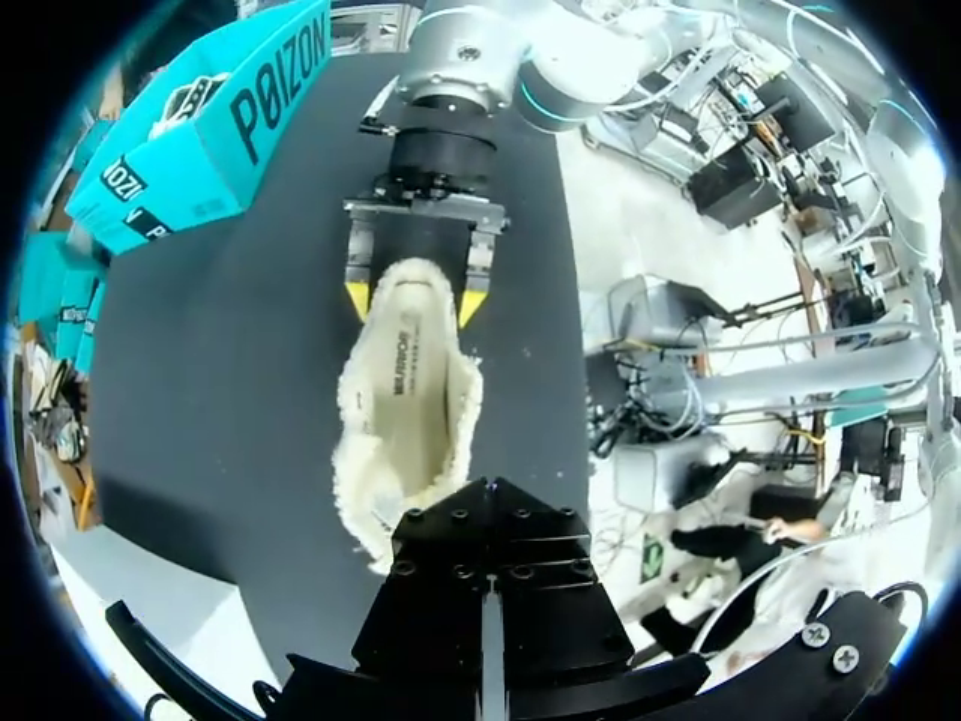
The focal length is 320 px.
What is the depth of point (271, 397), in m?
0.242
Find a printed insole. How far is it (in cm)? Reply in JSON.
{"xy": [412, 344], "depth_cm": 26.3}
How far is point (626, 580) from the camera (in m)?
1.101
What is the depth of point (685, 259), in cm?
141.2
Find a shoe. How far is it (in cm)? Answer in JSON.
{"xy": [412, 391], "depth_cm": 25.9}
